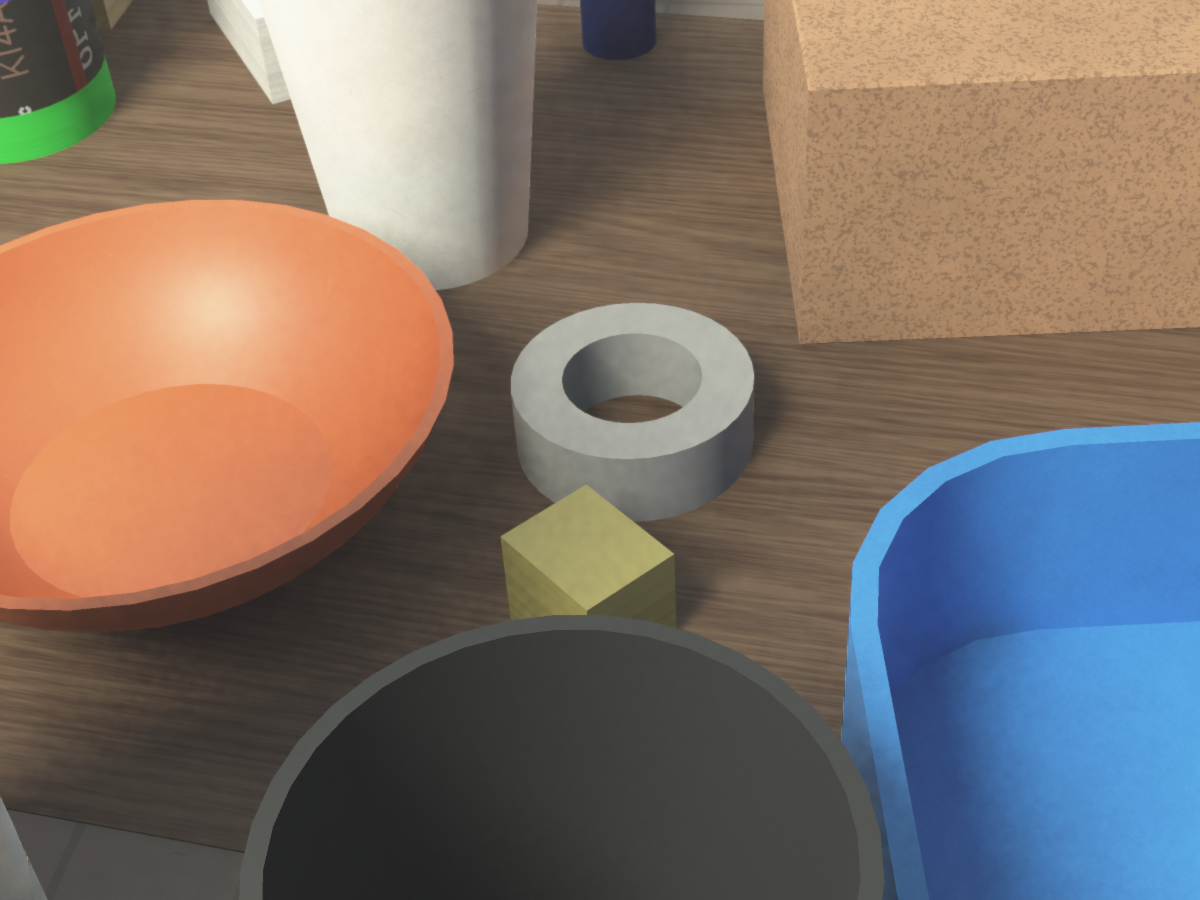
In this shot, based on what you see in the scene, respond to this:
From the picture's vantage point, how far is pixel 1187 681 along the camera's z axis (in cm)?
34.2

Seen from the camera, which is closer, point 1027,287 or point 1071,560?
point 1071,560

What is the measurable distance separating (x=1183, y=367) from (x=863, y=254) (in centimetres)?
8.2

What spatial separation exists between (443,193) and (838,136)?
10.2 cm

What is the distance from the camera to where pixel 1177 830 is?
1.037 ft

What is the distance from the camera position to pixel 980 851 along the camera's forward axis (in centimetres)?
31.5

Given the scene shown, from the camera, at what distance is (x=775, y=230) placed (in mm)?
467

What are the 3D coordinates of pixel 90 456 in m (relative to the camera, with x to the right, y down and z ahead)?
(-0.120, 0.002, 0.407)

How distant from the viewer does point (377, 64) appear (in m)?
0.401

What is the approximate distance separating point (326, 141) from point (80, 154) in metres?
0.123

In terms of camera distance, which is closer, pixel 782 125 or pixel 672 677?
pixel 672 677

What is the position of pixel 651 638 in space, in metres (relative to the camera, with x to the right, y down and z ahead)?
(0.008, 0.028, 0.253)

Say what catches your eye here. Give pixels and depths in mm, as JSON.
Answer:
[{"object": "block", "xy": [587, 564], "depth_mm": 344}]

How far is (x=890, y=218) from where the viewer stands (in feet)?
1.327

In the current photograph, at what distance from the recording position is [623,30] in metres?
0.533

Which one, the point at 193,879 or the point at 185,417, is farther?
the point at 185,417

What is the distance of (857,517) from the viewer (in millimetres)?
384

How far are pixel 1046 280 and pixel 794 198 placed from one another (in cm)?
6.4
